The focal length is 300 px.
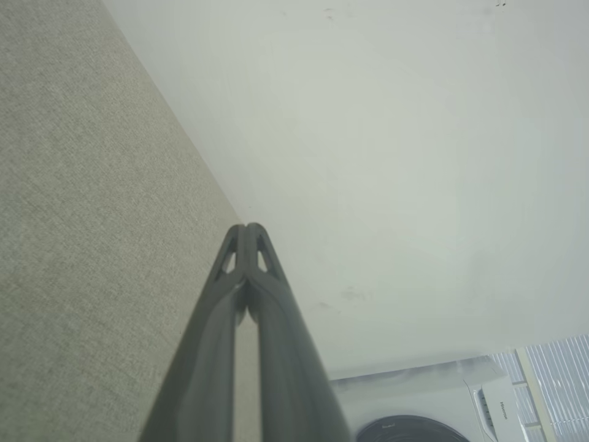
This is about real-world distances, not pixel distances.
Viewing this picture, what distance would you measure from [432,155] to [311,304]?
53.6 centimetres

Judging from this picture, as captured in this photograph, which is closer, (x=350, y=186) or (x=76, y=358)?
(x=76, y=358)

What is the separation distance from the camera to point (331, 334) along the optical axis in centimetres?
103.5

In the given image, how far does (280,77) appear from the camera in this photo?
546 mm

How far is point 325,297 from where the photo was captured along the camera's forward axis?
0.922 m

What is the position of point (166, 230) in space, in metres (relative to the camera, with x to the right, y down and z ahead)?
(-0.114, 0.009, 0.259)

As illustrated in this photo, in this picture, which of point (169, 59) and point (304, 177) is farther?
point (304, 177)

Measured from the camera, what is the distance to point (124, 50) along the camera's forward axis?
0.290 m

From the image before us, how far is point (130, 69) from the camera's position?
288 millimetres

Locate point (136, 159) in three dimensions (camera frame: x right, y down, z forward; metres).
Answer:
(-0.138, -0.054, 0.248)

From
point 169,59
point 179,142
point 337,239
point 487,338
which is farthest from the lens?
point 487,338

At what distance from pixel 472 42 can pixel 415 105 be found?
132mm

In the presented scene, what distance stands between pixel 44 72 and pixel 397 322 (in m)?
1.055

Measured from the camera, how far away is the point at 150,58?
0.506m

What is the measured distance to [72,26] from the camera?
221 mm

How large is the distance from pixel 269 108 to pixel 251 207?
23.6 centimetres

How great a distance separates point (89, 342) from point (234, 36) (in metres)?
0.518

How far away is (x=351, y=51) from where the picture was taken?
530 mm

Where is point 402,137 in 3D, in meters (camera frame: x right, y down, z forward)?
(0.217, -0.171, 0.633)

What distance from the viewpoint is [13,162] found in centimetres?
14.3

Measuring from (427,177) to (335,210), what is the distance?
0.210 m

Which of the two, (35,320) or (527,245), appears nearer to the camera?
(35,320)

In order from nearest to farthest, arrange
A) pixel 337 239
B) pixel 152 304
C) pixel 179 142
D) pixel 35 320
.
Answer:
pixel 35 320 < pixel 152 304 < pixel 179 142 < pixel 337 239
